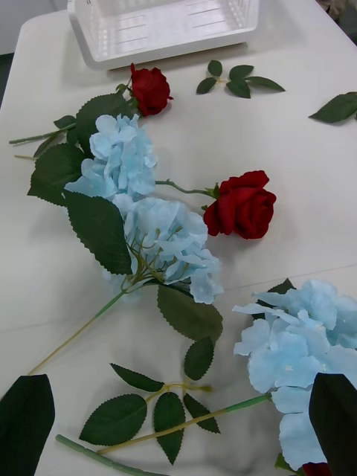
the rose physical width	2.8 in
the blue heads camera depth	11.9 in
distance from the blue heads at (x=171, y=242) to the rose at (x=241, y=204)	3.7 in
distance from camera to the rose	13.1 in
